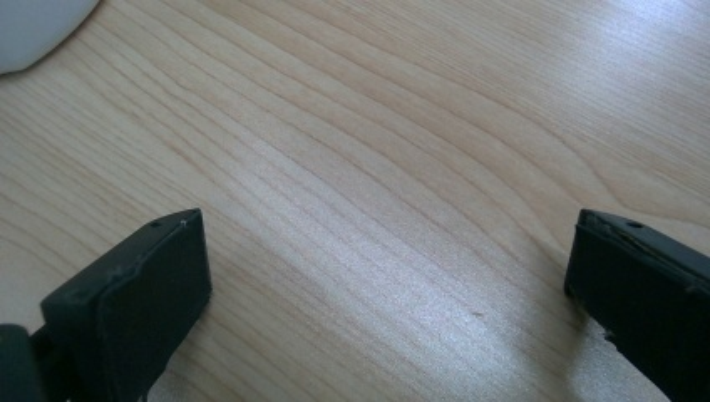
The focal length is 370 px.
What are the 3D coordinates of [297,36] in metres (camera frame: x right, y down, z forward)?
(-0.022, -0.063, 0.139)

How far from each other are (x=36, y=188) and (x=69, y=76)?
4.6 centimetres

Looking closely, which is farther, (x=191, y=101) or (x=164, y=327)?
(x=191, y=101)

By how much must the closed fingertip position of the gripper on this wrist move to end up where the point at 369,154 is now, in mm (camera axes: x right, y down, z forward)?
(-4, -21, 3)

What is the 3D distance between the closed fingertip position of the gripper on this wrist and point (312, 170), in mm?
27

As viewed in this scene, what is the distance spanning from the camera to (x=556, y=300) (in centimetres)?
9.5

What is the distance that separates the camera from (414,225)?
104 mm

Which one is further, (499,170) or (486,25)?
(486,25)

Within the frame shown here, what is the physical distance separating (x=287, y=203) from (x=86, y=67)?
0.316ft

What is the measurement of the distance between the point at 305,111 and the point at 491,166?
0.206 ft

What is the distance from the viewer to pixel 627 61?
0.434 ft

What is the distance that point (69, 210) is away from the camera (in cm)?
10.7

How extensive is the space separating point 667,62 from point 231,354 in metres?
0.17

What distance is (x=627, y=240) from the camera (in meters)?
0.07

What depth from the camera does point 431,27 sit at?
0.461 feet

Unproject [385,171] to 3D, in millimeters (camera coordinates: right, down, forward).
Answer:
(10, -9, 112)

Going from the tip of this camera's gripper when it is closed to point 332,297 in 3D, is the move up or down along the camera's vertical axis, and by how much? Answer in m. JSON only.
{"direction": "down", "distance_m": 0.019}

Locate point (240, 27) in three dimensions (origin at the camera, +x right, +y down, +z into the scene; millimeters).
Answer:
(-44, -67, 141)

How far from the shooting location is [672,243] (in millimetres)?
66

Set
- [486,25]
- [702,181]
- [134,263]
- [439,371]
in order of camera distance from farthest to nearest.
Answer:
[486,25] > [702,181] > [439,371] > [134,263]

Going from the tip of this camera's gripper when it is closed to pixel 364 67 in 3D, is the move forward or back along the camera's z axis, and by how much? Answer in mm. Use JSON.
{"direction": "forward", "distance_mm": 19}

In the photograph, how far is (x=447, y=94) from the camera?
0.13 m

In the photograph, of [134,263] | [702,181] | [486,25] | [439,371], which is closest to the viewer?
[134,263]

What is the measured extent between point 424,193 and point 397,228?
14mm

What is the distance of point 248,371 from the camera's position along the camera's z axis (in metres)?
0.09

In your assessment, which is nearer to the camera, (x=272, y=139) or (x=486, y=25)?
(x=272, y=139)
